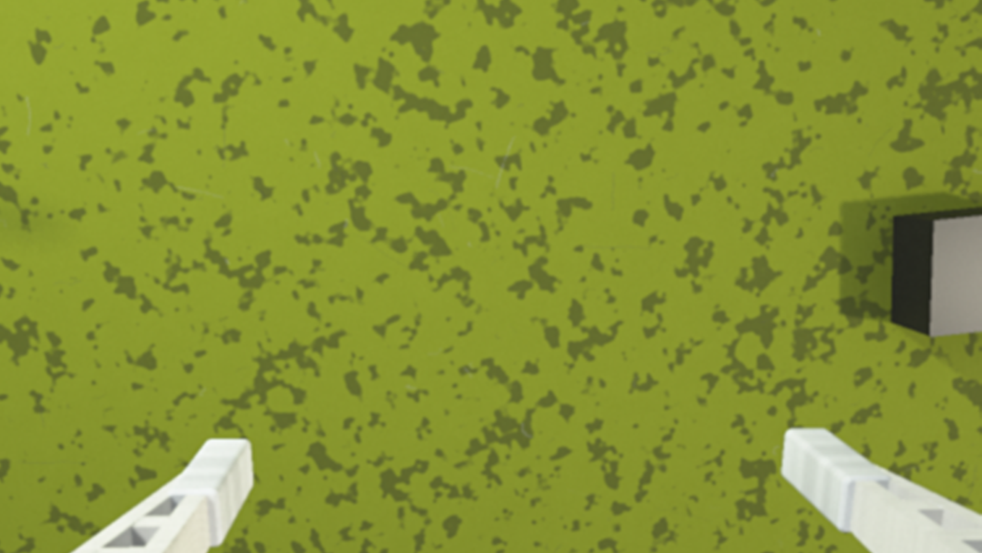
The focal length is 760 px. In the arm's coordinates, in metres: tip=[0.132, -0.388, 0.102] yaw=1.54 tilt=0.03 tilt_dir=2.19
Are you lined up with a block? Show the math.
Block: at (937, 271)
Where the gripper would land: (469, 304)
Offset right in the picture ≈ 0.149 m
Offset up in the picture ≈ 0.013 m
Picture right, in the arm's axes = (cos(yaw), sin(yaw)) = (cos(1.54), sin(1.54)) = (0.031, 1.000)
Picture up, in the arm's axes = (-sin(yaw), cos(yaw)) = (-1.000, 0.031)
Move = offset right × picture right + offset up × picture up = 0.149 × (0.031, 1.000) + 0.013 × (-1.000, 0.031) = (-0.008, 0.149) m
Goal = tip + move = (0.132, -0.388) + (-0.008, 0.149) = (0.124, -0.239) m
Length of the move = √((-0.008)² + 0.149²) = 0.149 m
Lined up (within 0.02 m)? 0.149 ≥ 0.02, so no
